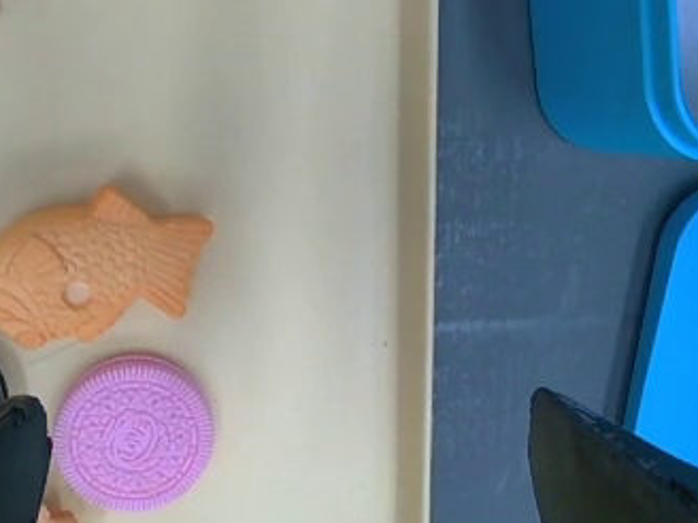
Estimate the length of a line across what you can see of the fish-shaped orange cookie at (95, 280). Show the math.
Physical size: about 3.3 cm
Edges: (77, 207), (108, 329)
Size in pixels = sqrt((108 - 77)^2 + (329 - 207)^2) = 126 px
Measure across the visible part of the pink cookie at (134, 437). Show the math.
Physical size: about 4.5 cm
Edges: (134, 356), (134, 509)
Size in pixels = 509 - 356 = 153 px
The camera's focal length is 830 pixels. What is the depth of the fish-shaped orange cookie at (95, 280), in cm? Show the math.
Depth = focal length * physical size / size in pixels = 830 * 3.3 / 126 = 21.7 cm
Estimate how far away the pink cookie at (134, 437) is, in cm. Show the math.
Depth = focal length * physical size / size in pixels = 830 * 4.5 / 153 = 24.4 cm
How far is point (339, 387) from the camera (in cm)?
24.9
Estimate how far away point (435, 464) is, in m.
0.264
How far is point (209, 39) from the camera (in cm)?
21.8
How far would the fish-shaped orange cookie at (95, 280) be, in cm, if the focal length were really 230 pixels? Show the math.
Depth = focal length * physical size / size in pixels = 230 * 3.3 / 126 = 6.0 cm
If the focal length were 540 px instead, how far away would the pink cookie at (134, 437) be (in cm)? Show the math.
Depth = focal length * physical size / size in pixels = 540 * 4.5 / 153 = 15.9 cm
